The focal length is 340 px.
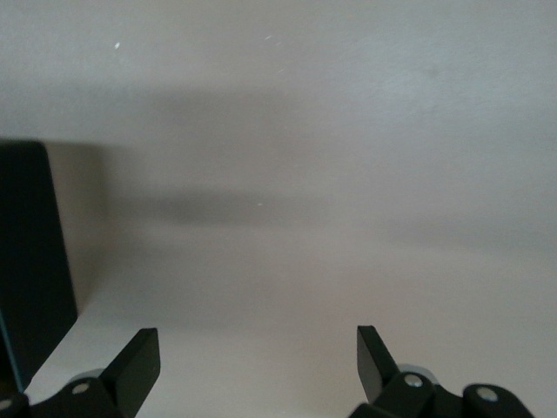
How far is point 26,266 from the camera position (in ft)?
1.010

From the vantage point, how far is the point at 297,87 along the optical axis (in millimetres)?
307

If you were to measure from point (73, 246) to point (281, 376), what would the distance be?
0.289 m

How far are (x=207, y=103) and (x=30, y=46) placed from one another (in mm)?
171

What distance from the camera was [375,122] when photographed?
0.313 meters

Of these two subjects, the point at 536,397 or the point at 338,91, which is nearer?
the point at 338,91

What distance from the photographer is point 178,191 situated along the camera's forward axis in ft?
1.134

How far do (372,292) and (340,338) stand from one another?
0.070m

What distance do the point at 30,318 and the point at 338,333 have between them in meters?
0.319

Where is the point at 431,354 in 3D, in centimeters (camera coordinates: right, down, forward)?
(17.7, 17.0, 39.3)

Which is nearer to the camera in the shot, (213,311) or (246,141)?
(246,141)

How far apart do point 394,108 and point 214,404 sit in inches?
16.39

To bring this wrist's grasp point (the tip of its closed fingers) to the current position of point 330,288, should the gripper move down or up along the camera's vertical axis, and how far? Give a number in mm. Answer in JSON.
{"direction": "down", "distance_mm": 27}

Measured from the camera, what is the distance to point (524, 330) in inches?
14.76

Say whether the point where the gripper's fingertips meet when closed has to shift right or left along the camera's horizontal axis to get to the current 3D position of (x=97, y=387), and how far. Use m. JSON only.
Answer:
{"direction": "left", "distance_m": 0.047}

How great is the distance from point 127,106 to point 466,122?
0.319m

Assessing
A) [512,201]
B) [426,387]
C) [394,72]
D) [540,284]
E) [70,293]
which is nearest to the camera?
[426,387]

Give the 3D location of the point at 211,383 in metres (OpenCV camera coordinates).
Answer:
(-0.089, 0.220, 0.426)

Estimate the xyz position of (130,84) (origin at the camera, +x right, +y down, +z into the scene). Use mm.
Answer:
(-141, -118, 314)

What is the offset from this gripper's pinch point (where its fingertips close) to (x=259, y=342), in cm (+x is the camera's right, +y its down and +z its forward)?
(-1.4, 9.8, 23.7)

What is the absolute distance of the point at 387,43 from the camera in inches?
11.47

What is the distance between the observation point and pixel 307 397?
423 millimetres

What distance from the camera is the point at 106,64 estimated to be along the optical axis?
309mm

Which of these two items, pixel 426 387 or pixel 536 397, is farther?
pixel 536 397

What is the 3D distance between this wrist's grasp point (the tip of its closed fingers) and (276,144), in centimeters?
20.3

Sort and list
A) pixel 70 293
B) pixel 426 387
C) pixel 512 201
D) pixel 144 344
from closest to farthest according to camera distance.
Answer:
pixel 426 387 → pixel 144 344 → pixel 512 201 → pixel 70 293

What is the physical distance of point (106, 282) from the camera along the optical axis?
1.271ft
